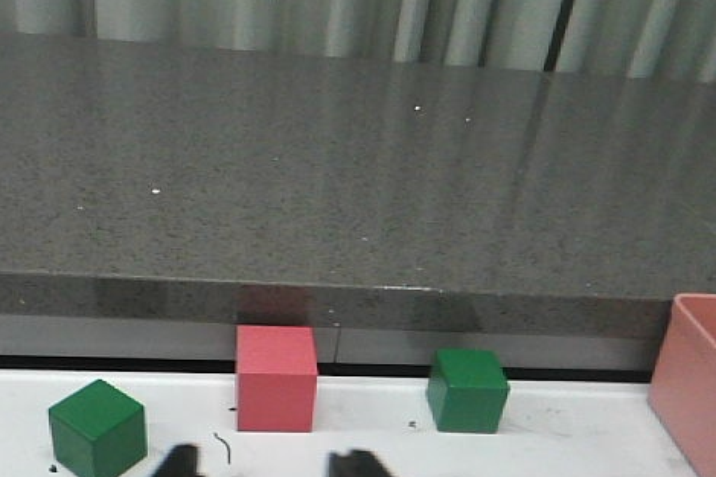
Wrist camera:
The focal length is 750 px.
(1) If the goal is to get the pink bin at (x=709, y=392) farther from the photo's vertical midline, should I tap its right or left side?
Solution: left
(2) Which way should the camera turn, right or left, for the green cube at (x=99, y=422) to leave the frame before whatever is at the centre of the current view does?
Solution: right
